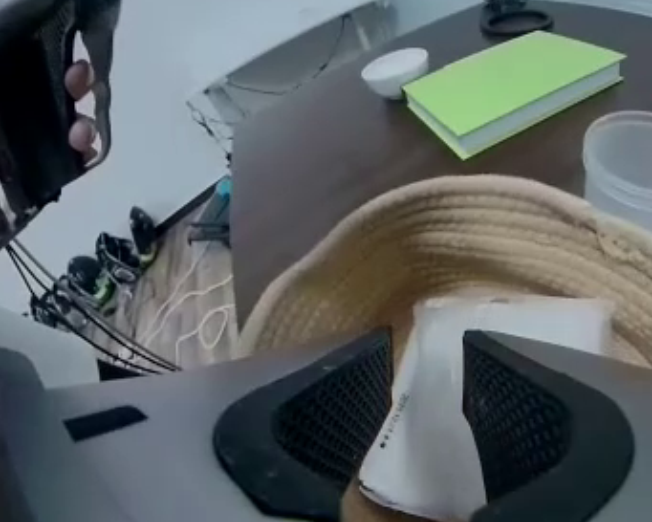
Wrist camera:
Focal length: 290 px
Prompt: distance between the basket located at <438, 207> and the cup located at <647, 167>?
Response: roughly 0.121m

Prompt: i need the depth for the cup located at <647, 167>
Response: roughly 0.084m

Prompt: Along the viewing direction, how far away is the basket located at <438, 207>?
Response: roughly 0.127m

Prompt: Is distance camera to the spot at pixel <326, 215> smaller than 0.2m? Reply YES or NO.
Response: NO

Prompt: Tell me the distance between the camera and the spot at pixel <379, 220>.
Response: roughly 0.138m

